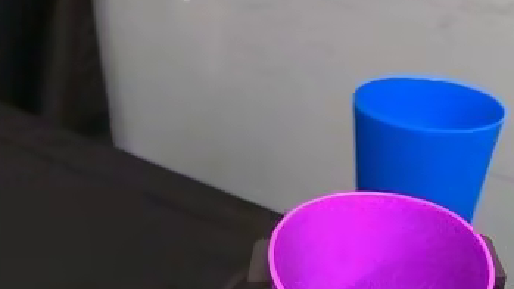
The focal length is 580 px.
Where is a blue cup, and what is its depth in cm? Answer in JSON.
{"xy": [424, 131], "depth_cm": 21.2}
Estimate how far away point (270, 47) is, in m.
0.776
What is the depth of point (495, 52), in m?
0.618
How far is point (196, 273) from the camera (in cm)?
39.0
